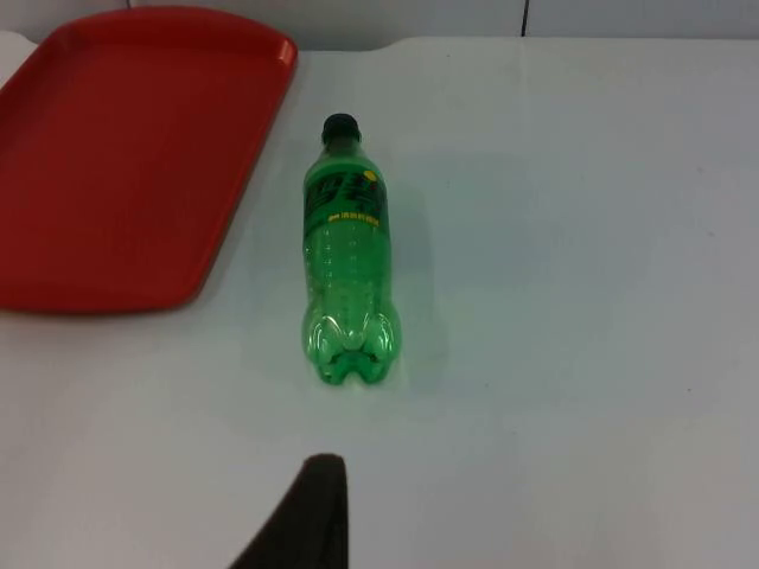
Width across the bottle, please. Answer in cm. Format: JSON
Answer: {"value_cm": 5.8}
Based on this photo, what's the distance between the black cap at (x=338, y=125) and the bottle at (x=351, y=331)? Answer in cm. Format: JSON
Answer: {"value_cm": 20.9}
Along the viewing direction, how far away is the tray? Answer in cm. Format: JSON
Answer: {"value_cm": 65.6}
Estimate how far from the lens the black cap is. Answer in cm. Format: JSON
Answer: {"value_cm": 57.3}
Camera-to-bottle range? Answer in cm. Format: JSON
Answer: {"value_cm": 43.8}
